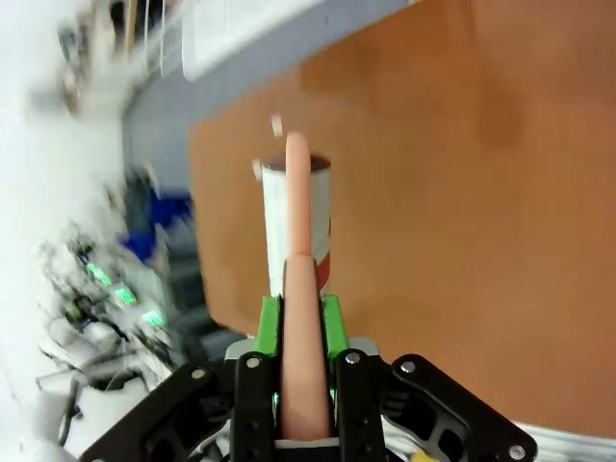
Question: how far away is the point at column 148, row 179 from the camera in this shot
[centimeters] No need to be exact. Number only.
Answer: 170

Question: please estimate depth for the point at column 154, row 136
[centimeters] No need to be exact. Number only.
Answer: 375

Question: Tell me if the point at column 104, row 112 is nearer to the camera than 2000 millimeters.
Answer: No.

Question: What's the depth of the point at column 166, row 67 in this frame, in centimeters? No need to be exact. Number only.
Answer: 332

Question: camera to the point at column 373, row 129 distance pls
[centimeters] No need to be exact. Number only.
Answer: 50

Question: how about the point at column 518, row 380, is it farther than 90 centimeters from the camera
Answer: No.

